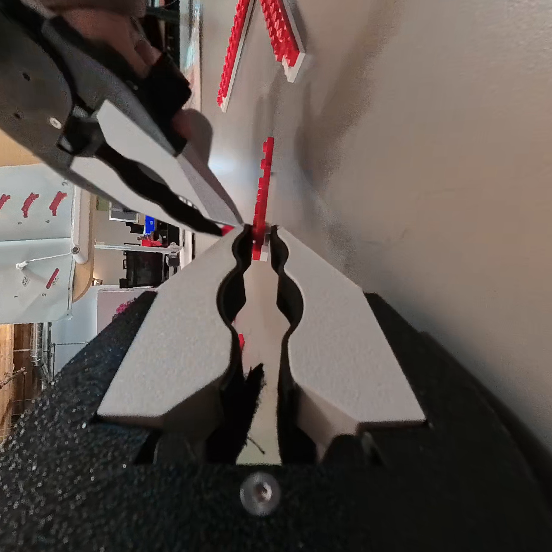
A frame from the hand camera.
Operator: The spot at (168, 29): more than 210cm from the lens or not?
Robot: No.
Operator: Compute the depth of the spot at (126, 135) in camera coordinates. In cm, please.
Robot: I'd say 16.3cm.
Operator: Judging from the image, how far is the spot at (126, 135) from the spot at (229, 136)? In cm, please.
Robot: Looks like 15.5cm.
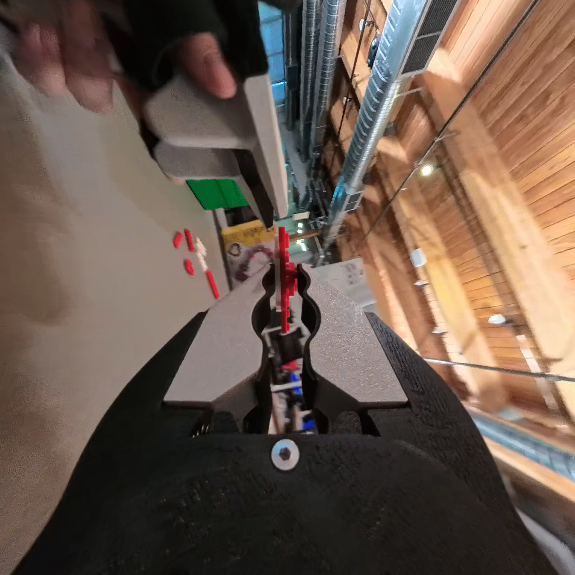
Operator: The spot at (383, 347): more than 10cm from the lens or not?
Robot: No.
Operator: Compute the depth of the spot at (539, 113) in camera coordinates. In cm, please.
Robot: I'd say 206.4cm.
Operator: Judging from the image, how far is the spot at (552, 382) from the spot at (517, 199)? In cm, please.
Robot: Looks like 195.5cm.
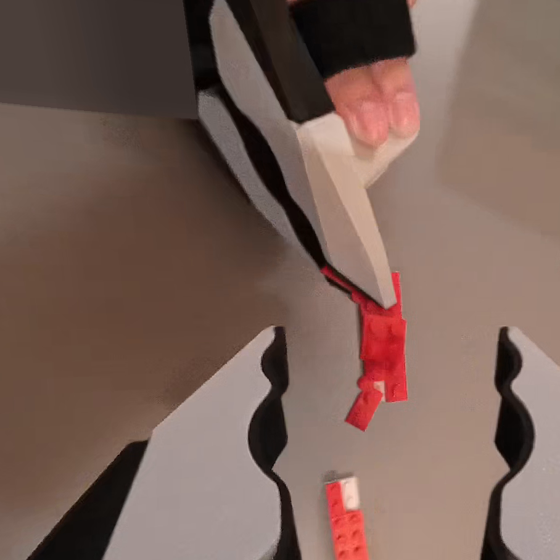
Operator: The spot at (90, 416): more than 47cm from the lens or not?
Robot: No.
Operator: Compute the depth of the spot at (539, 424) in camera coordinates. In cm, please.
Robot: I'd say 8.3cm.
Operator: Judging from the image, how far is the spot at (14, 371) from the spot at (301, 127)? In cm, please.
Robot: Looks like 15.8cm.
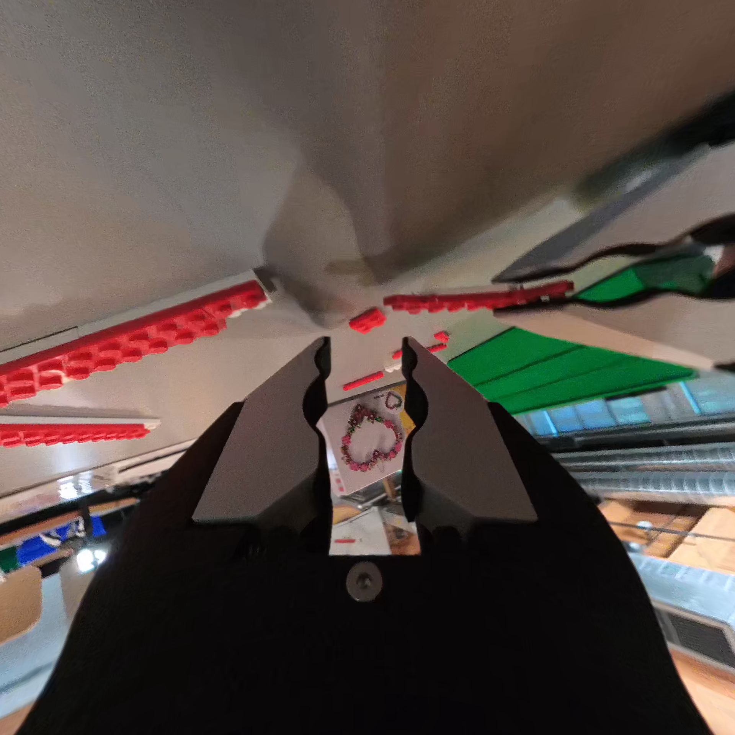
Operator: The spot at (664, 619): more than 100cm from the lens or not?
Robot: Yes.
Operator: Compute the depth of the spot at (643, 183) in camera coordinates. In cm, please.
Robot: I'd say 9.4cm.
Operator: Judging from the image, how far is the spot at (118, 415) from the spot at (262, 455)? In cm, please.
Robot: Looks like 14.0cm.
